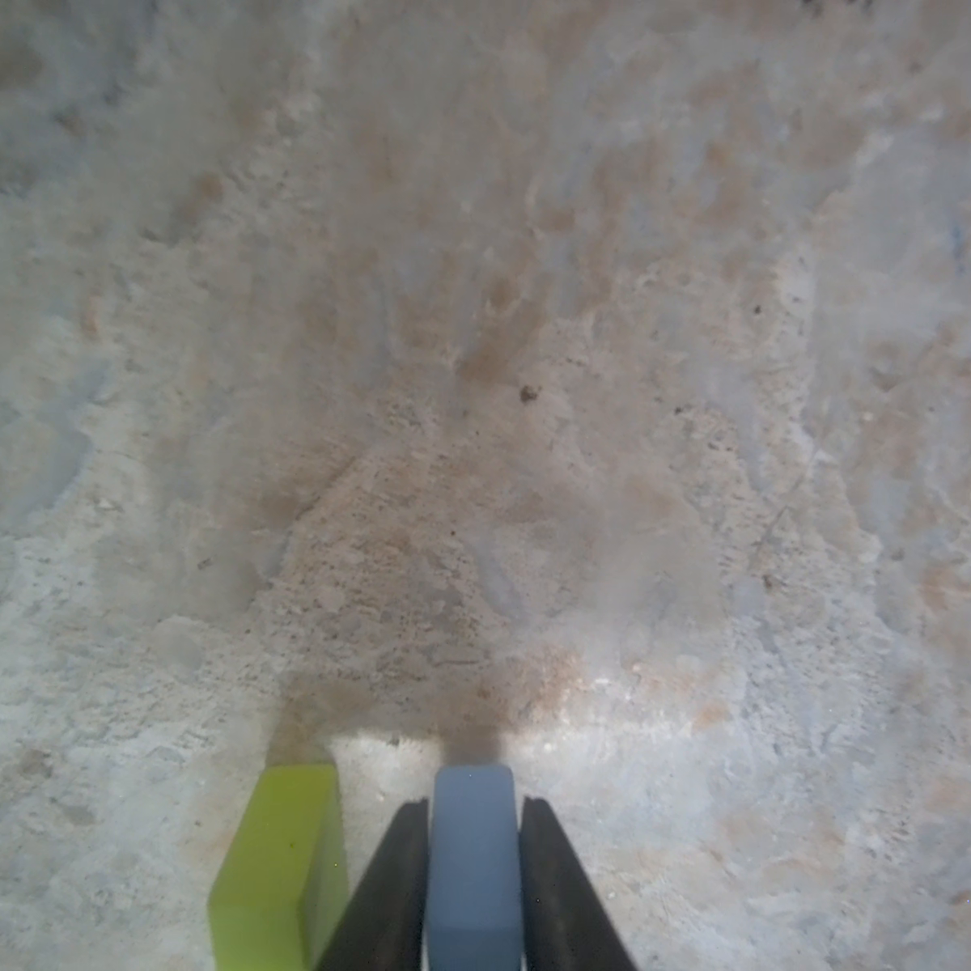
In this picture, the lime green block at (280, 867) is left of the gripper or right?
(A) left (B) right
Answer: A
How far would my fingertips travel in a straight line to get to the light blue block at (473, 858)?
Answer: 0.011 m
